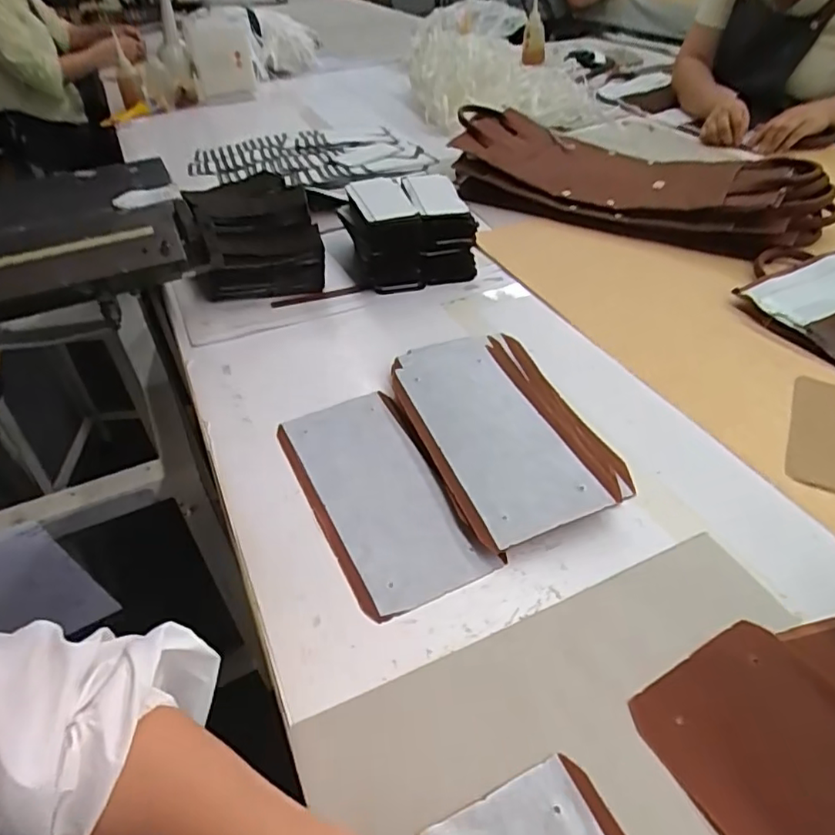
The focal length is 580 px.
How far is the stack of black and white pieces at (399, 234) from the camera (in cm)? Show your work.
Edges: (343, 225), (477, 225)
Physical size ≈ 19.5 cm
Size in pixels = 477 − 343 = 134 px
Depth = focal length × physical size / size in pixels = 580 × 19.5 / 134 = 84.4 cm
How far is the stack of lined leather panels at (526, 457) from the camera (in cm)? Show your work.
Edges: (454, 340), (560, 527)
Physical size ≈ 21.4 cm
Size in pixels = √((560 − 454)² + (527 − 340)²) = 215 px
Depth = focal length × physical size / size in pixels = 580 × 21.4 / 215 = 57.7 cm
